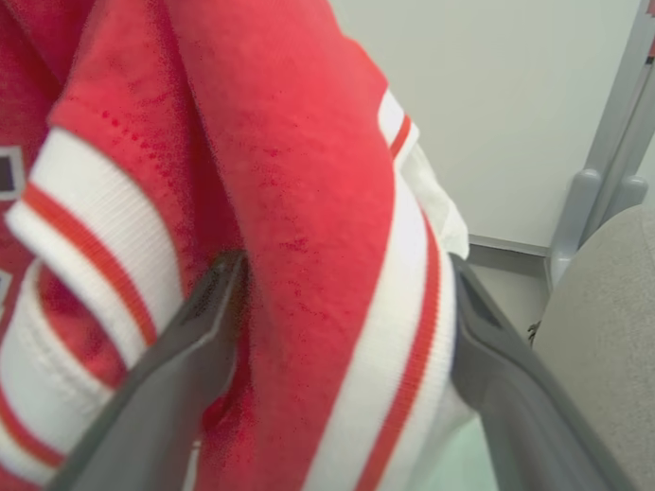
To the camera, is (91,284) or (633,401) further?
(633,401)

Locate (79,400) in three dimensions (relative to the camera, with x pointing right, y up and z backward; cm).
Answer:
(-4.8, -3.0, -9.1)

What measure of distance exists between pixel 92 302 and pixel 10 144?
47mm

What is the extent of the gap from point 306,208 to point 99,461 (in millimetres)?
49

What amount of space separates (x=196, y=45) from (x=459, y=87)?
0.70m

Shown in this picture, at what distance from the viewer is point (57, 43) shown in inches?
3.73

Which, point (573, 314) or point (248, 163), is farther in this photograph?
point (573, 314)

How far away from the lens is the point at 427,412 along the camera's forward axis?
88 millimetres

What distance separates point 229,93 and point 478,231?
2.653 feet

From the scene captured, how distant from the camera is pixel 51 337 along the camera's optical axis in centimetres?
8.8

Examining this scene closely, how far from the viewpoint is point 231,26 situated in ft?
0.26

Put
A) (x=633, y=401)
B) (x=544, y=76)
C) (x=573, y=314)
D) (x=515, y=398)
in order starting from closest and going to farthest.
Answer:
1. (x=515, y=398)
2. (x=633, y=401)
3. (x=573, y=314)
4. (x=544, y=76)

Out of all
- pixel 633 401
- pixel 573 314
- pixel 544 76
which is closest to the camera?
pixel 633 401

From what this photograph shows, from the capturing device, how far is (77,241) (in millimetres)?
84

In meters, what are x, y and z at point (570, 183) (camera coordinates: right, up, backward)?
(0.389, 0.100, -0.743)

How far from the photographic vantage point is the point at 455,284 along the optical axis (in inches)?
3.78

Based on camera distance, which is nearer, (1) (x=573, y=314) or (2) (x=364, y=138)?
(2) (x=364, y=138)

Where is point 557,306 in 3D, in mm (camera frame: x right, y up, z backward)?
(249, -66, -508)

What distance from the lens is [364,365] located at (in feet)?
0.28

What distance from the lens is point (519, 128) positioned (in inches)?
28.26

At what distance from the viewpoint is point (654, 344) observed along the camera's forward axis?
1.068 ft

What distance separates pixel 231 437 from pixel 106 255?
0.05 meters

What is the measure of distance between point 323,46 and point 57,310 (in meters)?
0.07
